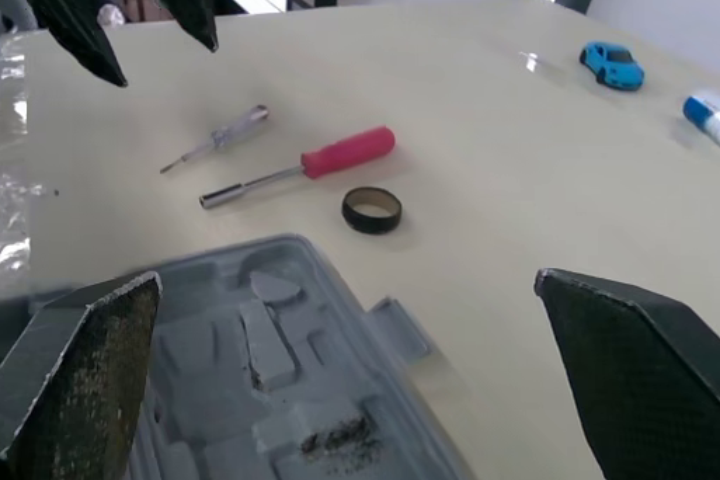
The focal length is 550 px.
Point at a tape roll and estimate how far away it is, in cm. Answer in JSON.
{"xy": [372, 209], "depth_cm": 39.6}
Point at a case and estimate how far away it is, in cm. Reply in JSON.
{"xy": [268, 438], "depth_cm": 24.3}
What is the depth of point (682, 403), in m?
0.065
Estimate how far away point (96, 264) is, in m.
0.348
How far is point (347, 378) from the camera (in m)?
0.268
